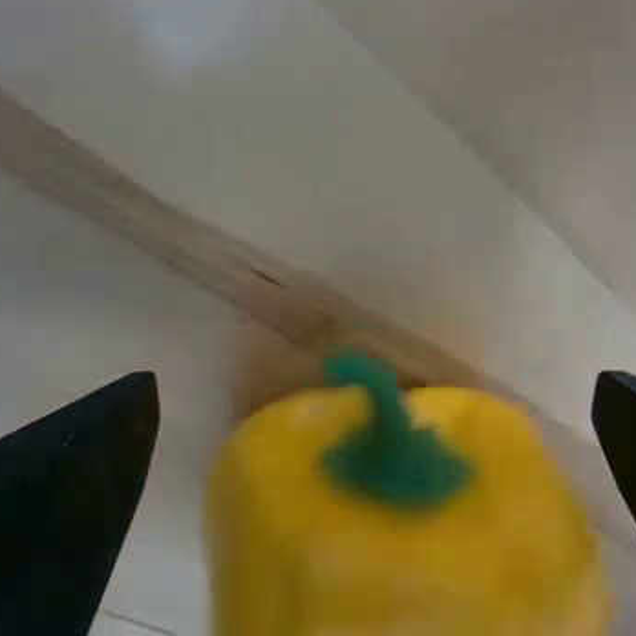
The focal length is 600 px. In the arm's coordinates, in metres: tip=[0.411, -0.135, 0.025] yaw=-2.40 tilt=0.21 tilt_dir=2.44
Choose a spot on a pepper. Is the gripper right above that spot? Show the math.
Pepper: at (406, 499)
Where the gripper would land: (380, 314)
Error right in the picture ≈ 0.005 m
Error up in the picture ≈ -0.026 m
Picture right, in the arm's axes = (cos(yaw), sin(yaw)) = (cos(-2.40), sin(-2.40)) = (-0.737, -0.675)
Picture up, in the arm's axes = (-sin(yaw), cos(yaw)) = (0.675, -0.737)
Move = error right × picture right + error up × picture up = 0.005 × (-0.737, -0.675) + (-0.026) × (0.675, -0.737) = (-0.021, 0.016) m
Goal = tip + move = (0.411, -0.135) + (-0.021, 0.016) = (0.390, -0.119) m
Length of the move = √((-0.021)² + 0.016²) = 0.026 m
Lined up (within 0.02 m)? 0.026 ≥ 0.02, so no
